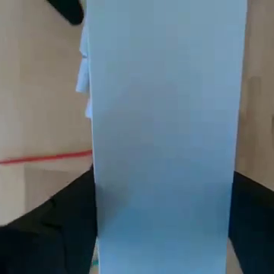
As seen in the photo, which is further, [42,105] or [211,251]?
[42,105]

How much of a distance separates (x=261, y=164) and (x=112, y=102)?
3.37 inches

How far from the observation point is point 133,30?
0.076m

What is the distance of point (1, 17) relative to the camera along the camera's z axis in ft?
0.458

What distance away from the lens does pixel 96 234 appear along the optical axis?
0.286 ft

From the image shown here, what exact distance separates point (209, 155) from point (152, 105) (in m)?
0.025

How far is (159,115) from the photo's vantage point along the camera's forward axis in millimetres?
80

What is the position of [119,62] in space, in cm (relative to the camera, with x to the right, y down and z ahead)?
(-0.5, -2.3, 7.8)

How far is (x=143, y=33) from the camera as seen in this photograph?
0.249 feet

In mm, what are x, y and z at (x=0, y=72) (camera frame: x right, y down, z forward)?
(-79, -37, 144)

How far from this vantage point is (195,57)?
0.252 feet

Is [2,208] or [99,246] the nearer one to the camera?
[99,246]

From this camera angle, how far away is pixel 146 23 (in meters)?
0.075

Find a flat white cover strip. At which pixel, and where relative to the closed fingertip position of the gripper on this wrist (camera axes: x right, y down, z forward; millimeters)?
(164,114), offset (-3, -26, -29)

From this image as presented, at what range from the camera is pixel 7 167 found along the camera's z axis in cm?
15.1

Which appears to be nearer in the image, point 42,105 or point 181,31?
point 181,31

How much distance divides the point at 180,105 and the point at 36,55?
0.322 feet
